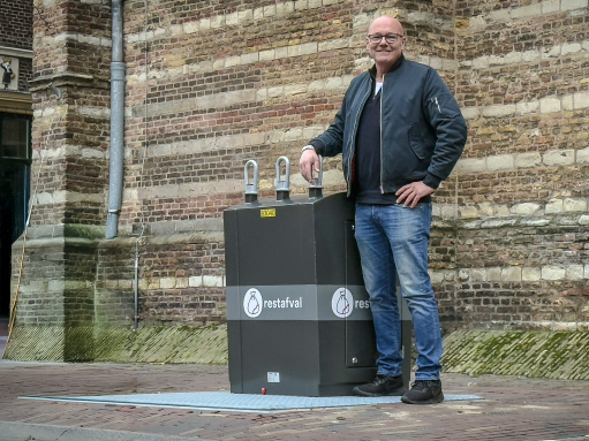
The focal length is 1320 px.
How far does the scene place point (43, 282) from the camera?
615 inches

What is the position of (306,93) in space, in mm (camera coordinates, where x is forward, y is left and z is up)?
(13631, -120, 1314)

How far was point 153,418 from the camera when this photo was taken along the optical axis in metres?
7.35

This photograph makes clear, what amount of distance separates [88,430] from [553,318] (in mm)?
5946

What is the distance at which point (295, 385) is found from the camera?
8420 millimetres

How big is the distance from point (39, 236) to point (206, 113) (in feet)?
8.79

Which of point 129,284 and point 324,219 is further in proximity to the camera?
point 129,284

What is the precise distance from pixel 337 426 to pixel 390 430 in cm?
29

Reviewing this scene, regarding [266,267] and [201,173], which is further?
[201,173]

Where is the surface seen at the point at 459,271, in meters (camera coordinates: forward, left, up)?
(12.60, -1.58, -0.49)

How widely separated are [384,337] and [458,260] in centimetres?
442

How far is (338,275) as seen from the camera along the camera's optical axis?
835 cm

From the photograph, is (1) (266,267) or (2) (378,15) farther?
(2) (378,15)

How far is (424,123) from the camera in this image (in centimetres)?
816

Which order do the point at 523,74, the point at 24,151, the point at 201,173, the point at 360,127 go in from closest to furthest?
the point at 360,127 → the point at 523,74 → the point at 201,173 → the point at 24,151

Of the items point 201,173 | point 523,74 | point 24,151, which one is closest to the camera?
point 523,74

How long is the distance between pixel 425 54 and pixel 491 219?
1.70 meters

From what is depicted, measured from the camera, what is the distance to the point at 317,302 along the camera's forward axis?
824 cm

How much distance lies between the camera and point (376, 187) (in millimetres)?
8132

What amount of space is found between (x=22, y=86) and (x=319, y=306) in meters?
20.3

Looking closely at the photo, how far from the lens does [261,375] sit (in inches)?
340

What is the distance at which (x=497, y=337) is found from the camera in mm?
12142

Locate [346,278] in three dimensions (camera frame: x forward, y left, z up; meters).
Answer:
(8.38, -0.33, -0.37)
